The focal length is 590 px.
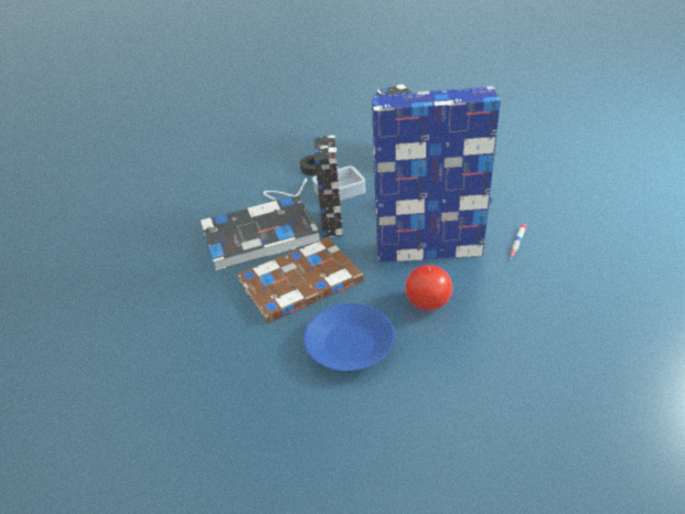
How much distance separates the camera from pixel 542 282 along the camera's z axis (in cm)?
105.6

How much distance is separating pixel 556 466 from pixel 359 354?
0.328m

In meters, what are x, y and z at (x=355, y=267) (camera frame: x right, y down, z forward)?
(0.024, 0.019, 1.096)

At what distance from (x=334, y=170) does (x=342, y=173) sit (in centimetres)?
25.1

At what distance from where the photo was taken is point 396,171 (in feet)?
3.281

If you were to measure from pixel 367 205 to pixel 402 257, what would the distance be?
7.85 inches

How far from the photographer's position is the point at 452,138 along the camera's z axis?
96.3cm

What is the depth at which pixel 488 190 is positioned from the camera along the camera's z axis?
1.029 meters

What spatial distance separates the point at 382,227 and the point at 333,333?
0.721ft

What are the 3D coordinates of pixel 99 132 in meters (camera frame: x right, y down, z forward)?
(-0.679, -0.347, 1.635)

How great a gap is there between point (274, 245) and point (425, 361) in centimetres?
39.3

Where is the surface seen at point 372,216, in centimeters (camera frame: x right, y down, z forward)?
(6.3, -8.5, 124.4)

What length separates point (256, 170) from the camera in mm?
1421

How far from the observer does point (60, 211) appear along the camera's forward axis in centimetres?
134.1

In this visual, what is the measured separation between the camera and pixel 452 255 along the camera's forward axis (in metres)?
1.121

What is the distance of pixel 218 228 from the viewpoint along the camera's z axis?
1207 mm

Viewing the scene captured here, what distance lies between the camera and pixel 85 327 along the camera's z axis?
1.045 m
